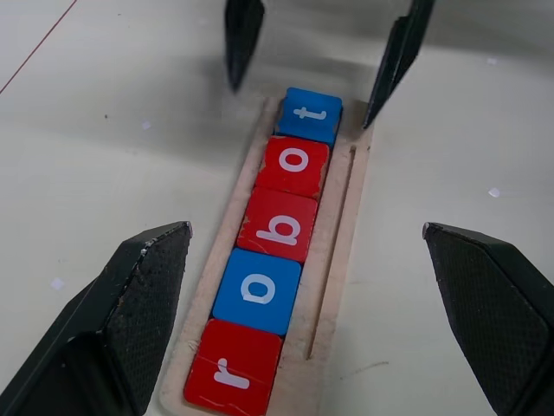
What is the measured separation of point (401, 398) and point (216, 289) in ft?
0.272

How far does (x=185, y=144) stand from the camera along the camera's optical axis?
188 millimetres

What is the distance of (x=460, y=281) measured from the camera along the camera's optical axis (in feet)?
0.272

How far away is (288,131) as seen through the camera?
17.8 centimetres

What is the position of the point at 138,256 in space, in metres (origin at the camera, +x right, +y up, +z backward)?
(-0.029, -0.010, -0.071)

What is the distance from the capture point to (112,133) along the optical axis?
194 mm

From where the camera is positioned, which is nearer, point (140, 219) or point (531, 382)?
point (531, 382)

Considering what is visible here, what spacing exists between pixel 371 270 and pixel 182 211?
9.4 cm

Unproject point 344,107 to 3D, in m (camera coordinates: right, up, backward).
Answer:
(0.038, 0.059, -0.195)

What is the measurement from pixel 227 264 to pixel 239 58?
10.2cm

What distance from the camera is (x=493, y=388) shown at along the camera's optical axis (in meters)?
0.069

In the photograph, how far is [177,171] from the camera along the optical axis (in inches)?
7.05

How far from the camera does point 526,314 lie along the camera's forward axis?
6.2 centimetres

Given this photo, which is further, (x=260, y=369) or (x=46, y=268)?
(x=46, y=268)

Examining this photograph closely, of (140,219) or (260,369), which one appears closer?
(260,369)

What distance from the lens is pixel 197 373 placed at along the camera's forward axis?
122 mm

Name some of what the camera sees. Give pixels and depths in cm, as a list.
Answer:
- wooden tray (342,225): 16.0 cm

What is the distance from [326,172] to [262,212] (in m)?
0.041
